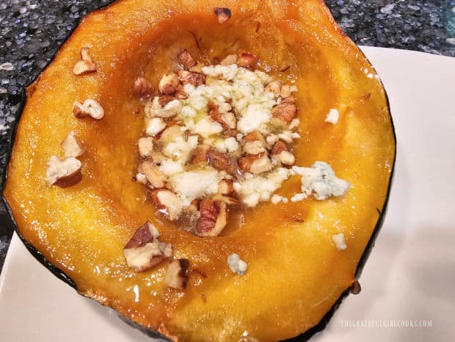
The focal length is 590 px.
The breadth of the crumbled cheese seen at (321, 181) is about 0.5 in.
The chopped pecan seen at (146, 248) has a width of 0.4 in.
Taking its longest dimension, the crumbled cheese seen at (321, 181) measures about 0.7 in.
